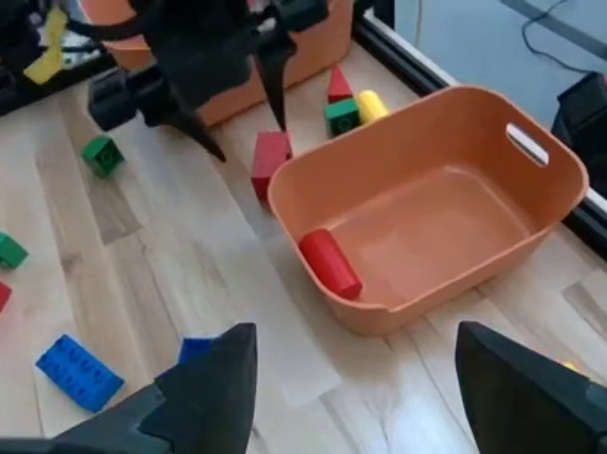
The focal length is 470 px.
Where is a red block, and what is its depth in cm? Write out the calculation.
Pixel: (329, 265)
Opposite edges: (315, 276), (346, 256)
Size in the image = √((346 - 315)² + (276 - 256)²) = 37 px
True size ≈ 2.9 cm
Distance = focal length × true size / size in the image = 470 × 2.9 / 37 = 36.8 cm
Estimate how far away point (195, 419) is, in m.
0.07
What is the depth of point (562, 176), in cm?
33.9
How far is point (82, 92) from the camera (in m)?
0.60
